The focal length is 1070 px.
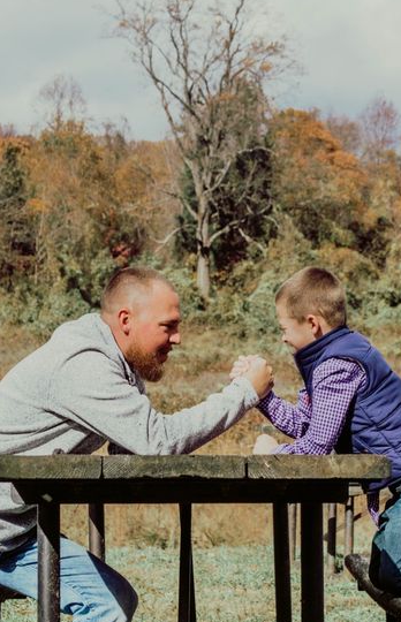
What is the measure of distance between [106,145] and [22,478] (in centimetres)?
5354

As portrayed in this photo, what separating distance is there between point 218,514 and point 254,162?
33236mm

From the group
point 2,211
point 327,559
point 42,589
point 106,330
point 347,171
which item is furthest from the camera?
point 347,171

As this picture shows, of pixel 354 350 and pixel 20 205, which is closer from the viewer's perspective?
pixel 354 350

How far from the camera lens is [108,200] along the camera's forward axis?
4614cm

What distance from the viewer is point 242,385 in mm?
3459

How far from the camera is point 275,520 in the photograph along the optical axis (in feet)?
13.7

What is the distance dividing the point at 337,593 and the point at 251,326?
27449mm

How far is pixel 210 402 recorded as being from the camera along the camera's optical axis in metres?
3.31

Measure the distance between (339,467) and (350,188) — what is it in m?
44.9

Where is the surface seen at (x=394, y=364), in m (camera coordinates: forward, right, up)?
(27.67, 5.04, -1.39)

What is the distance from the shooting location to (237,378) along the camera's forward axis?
356 cm

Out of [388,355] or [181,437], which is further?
[388,355]

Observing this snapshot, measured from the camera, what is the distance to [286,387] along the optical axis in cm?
2331

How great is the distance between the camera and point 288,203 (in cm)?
4352

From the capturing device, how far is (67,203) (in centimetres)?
4388

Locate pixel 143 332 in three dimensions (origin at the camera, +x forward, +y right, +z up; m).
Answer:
(3.58, -0.19, -0.07)

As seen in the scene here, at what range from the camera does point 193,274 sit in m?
42.3

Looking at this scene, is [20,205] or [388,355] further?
[20,205]

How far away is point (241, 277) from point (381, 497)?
94.4ft

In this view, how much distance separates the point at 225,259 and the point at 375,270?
6.22 metres

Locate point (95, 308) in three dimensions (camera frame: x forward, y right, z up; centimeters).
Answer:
(3778, -372, 10)

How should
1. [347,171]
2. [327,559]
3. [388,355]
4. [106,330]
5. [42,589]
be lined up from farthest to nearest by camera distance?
[347,171] → [388,355] → [327,559] → [106,330] → [42,589]
